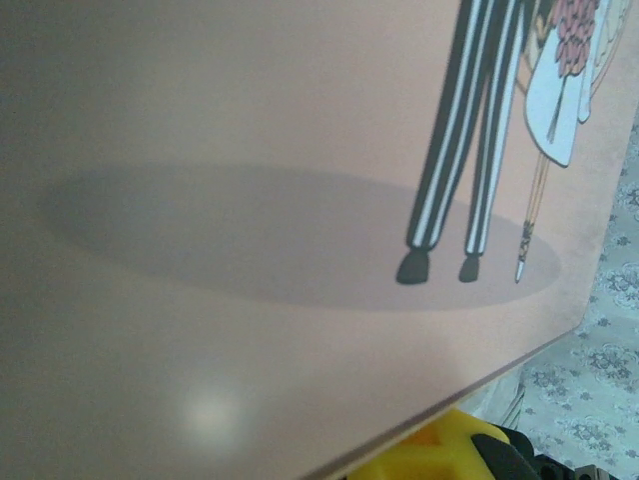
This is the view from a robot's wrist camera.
In the real scene, the point at x=569, y=378 and the point at x=584, y=387 are separated by 2 cm, point to point.
The image puts the point at x=568, y=340 at a depth of 54 cm.
The estimated distance from the point at x=517, y=415 to the point at x=568, y=340 is 14 cm.
From the viewpoint of this photo, the point at x=607, y=412 is 52 cm away.
The z-distance from the camera to the point at x=569, y=378 is 55 cm.
As far as I can tell, the point at x=584, y=419 is 54 cm from the camera.
